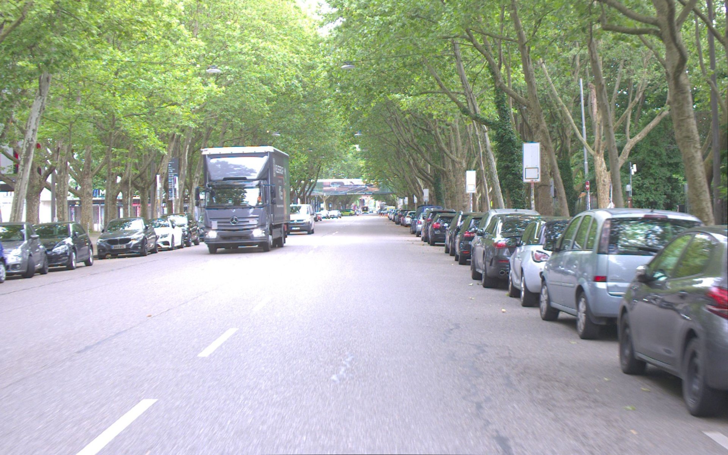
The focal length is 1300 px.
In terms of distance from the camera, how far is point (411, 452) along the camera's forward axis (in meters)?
8.05

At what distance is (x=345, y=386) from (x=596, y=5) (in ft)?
59.5

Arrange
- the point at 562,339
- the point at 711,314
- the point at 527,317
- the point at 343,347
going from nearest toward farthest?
the point at 711,314 < the point at 343,347 < the point at 562,339 < the point at 527,317

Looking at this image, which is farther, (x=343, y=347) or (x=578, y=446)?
(x=343, y=347)

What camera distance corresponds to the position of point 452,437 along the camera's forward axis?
28.7ft

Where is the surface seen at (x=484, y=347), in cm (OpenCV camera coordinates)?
(138, 139, 1457)

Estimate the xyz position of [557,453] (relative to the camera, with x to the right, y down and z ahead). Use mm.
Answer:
(1243, 1450, 8237)

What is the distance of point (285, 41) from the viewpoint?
76.7m

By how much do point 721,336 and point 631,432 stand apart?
998 mm

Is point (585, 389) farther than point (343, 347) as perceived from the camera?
No

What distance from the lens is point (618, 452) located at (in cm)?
840

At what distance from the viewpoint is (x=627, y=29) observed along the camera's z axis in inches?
961

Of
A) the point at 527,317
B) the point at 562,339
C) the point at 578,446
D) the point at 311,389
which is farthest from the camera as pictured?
the point at 527,317

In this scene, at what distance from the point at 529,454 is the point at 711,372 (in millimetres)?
2106

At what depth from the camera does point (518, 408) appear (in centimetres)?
1002

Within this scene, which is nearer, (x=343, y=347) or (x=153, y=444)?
(x=153, y=444)

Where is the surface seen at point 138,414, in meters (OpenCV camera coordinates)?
(-1.65, 1.42, 9.66)

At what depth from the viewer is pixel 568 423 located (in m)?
9.41

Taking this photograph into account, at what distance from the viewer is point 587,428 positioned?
9.27m

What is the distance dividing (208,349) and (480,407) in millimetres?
4794

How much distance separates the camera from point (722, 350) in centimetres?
948

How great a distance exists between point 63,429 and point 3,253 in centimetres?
2251

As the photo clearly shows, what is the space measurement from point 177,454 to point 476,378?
14.3 feet
